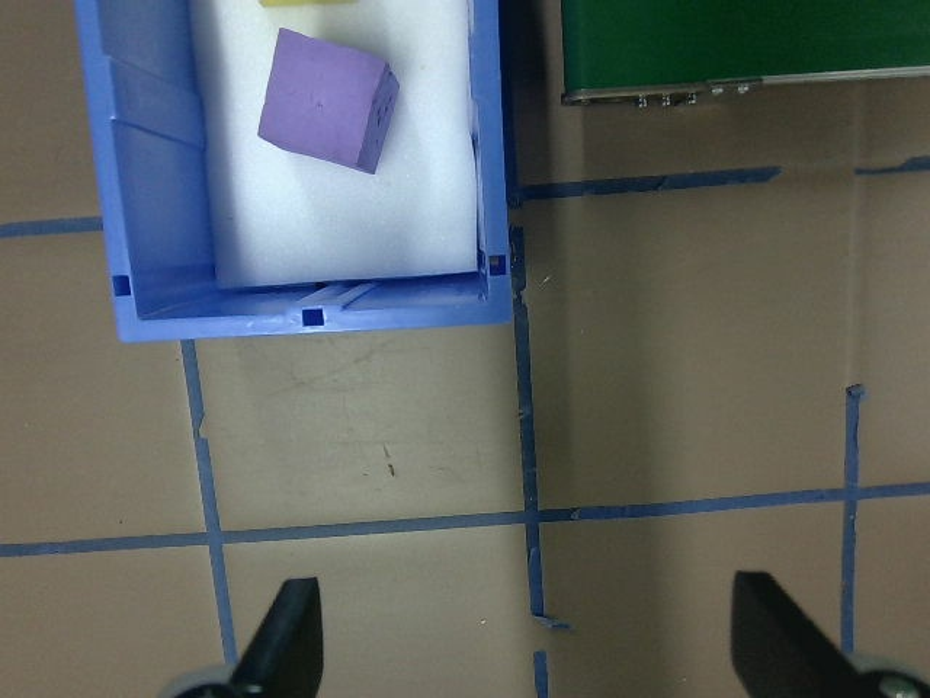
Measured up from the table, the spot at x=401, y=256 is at four centimetres.
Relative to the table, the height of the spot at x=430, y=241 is four centimetres.
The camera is forty-eight centimetres above the table.
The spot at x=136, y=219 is thirteen centimetres above the table.
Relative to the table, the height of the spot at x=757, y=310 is zero centimetres.
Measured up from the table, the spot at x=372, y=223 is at four centimetres.
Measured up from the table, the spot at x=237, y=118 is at four centimetres.
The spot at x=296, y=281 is four centimetres above the table.
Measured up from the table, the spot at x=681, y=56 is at seven centimetres.
